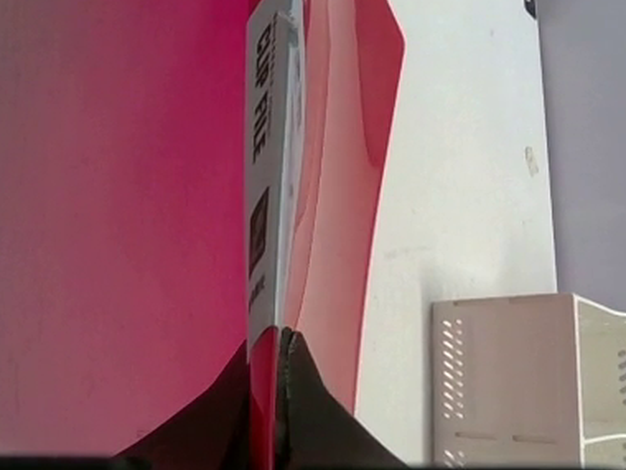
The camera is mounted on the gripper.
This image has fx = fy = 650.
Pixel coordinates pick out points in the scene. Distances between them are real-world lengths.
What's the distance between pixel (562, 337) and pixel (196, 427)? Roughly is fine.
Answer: 0.32 m
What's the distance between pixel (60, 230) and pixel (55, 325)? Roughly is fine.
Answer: 0.03 m
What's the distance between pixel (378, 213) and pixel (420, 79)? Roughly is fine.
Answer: 0.12 m
